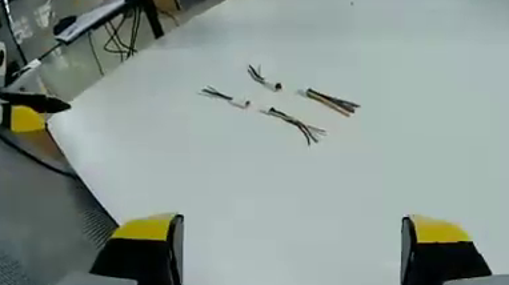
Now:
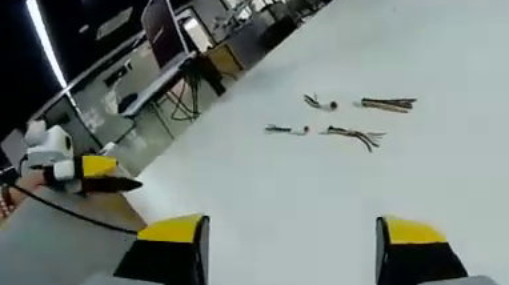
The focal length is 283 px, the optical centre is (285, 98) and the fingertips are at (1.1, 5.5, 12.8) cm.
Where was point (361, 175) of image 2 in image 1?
[298, 166]
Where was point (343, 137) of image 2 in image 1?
[283, 122]
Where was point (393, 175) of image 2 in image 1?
[331, 173]
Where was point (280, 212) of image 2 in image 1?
[213, 185]
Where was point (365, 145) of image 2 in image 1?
[305, 137]
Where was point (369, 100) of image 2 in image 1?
[314, 92]
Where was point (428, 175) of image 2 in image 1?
[362, 183]
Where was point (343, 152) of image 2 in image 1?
[280, 138]
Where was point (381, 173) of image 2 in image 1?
[319, 169]
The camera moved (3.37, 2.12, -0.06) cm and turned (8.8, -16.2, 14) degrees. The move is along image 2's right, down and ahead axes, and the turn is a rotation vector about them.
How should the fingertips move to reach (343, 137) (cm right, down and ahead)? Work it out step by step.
Match in image 1: (283, 122)
Lens distortion: small
With the camera's turn undone = (283, 122) rotated by (-8.8, 16.2, -14) degrees = (377, 158)
Shift in x = 377 - 343 = 34 px
Pixels from centre = 377 - 285 = 92 px
Depth = (focal length * move right - pixels from centre * move ahead) / shift = (283 * 3.37 - 92 * (-0.06)) / 34 = (953.71 - (-5.52)) / 34 = 959.23 / 34 = 28.2 cm
Right of the camera ≈ 5.9 cm
Down from the camera ≈ 4.0 cm
From the fingertips = (right, down, depth) - fingertips = (5.9, 4.0, 28.2) - (1.1, 5.5, 12.8) = (4.8, -1.5, 15.4) cm
If I closed now, would that point be between the fingertips? no
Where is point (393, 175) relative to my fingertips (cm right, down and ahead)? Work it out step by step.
Match in image 1: (331, 173)
Lens distortion: too large to triangulate
Estimated depth ≈ 20.2 cm
Right of the camera ≈ 8.4 cm
Down from the camera ≈ 5.9 cm
From the fingertips = (right, down, depth) - fingertips = (8.4, 5.9, 20.2) - (1.1, 5.5, 12.8) = (7.3, 0.4, 7.4) cm
If I closed now, would that point be between the fingertips? no
